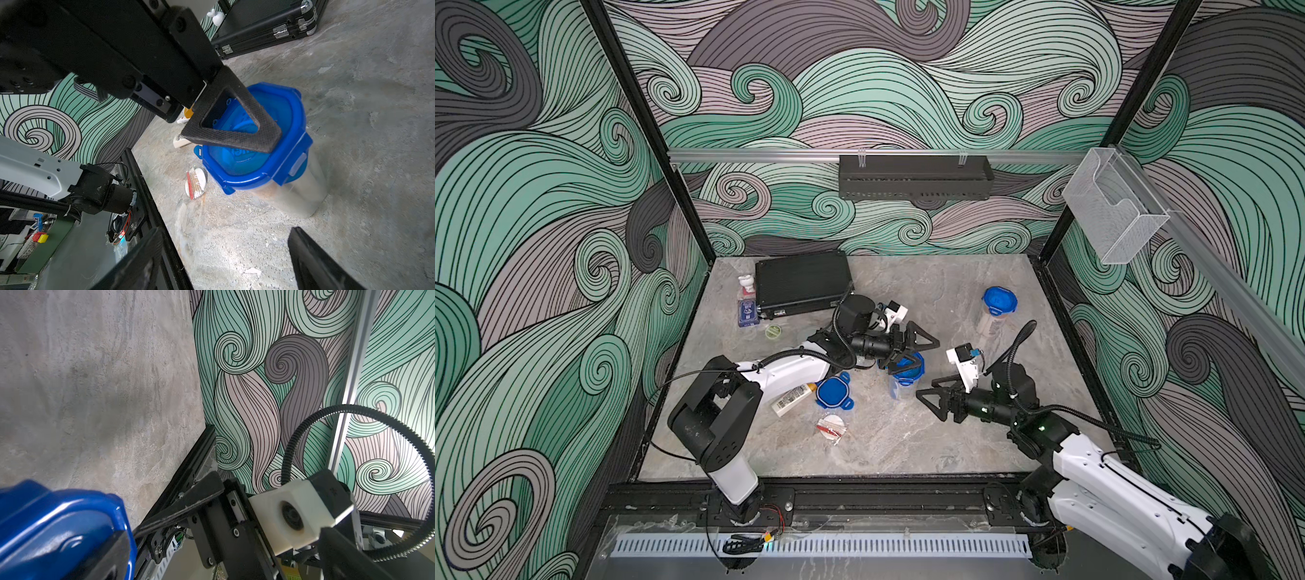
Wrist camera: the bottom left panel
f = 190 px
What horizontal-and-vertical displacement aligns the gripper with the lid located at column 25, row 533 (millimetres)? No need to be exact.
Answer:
Left by 66 mm, up by 29 mm.
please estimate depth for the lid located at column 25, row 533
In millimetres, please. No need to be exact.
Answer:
64 mm.
